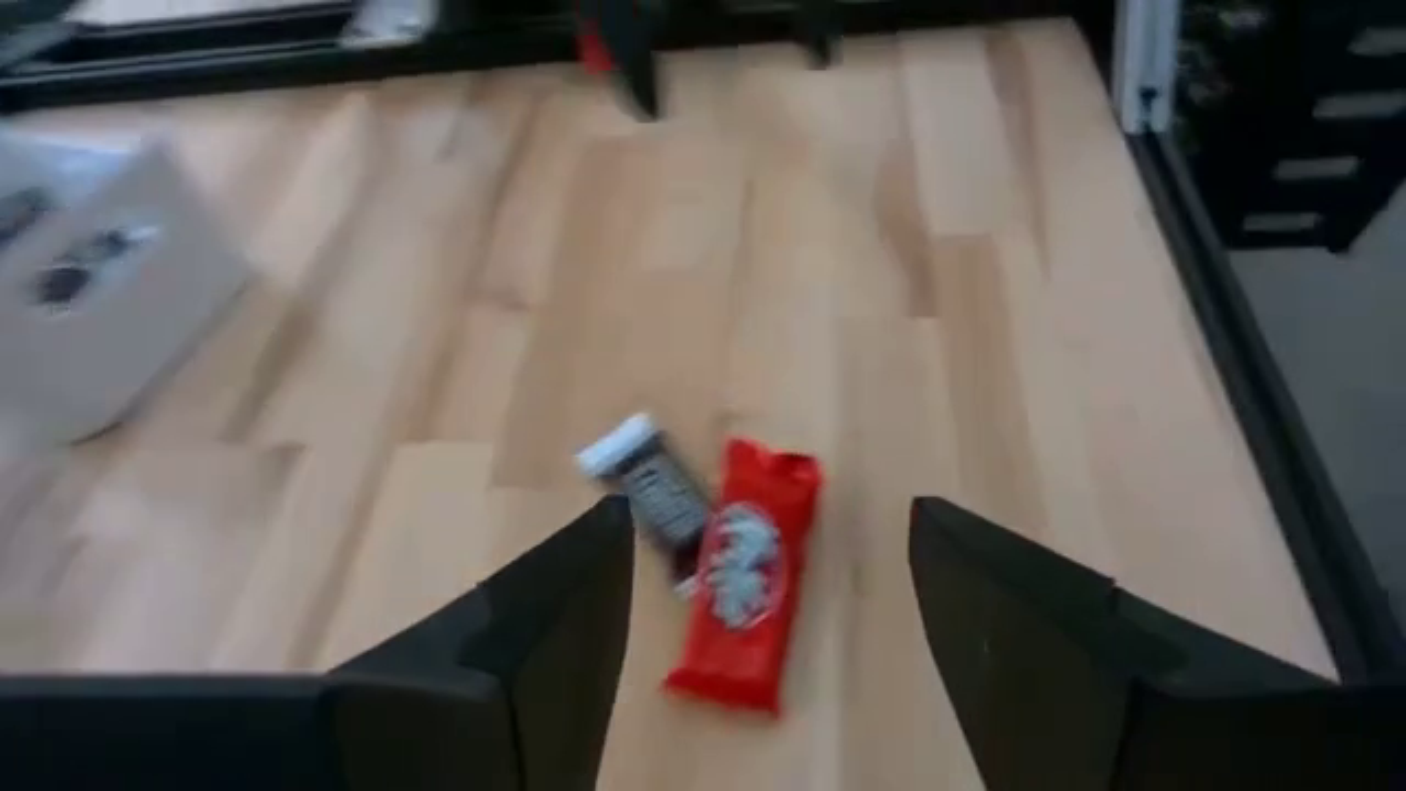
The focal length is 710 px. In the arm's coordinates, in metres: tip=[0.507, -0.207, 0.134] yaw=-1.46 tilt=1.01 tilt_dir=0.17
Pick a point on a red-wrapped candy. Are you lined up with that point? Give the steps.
Red-wrapped candy: at (748, 576)
Going straight down, the gripper lands at: (786, 731)
Offset right in the picture ≈ -0.008 m
Offset up in the picture ≈ 0.042 m
Picture right, in the arm's axes = (cos(yaw), sin(yaw)) = (cos(-1.46), sin(-1.46)) = (0.111, -0.994)
Picture up, in the arm's axes = (-sin(yaw), cos(yaw)) = (0.994, 0.111)
Move = offset right * picture right + offset up * picture up = -0.008 * (0.111, -0.994) + 0.042 * (0.994, 0.111) = (0.041, 0.013) m
New position = tip + move = (0.507, -0.207) + (0.041, 0.013) = (0.548, -0.194) m
Length of the move = sqrt(0.041^2 + 0.013^2) = 0.043 m
Lined up (within 0.02 m)? 0.043 >= 0.02, so no
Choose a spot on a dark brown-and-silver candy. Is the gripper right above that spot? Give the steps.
Dark brown-and-silver candy: at (649, 480)
Going straight down, the gripper lands at: (786, 731)
Offset right in the picture ≈ -0.043 m
Offset up in the picture ≈ 0.084 m
Picture right, in the arm's axes = (cos(yaw), sin(yaw)) = (cos(-1.46), sin(-1.46)) = (0.111, -0.994)
Picture up, in the arm's axes = (-sin(yaw), cos(yaw)) = (0.994, 0.111)
Move = offset right * picture right + offset up * picture up = -0.043 * (0.111, -0.994) + 0.084 * (0.994, 0.111) = (0.079, 0.052) m
New position = tip + move = (0.507, -0.207) + (0.079, 0.052) = (0.586, -0.155) m
Length of the move = sqrt(0.079^2 + 0.052^2) = 0.095 m
Lined up (within 0.02 m)? 0.095 >= 0.02, so no
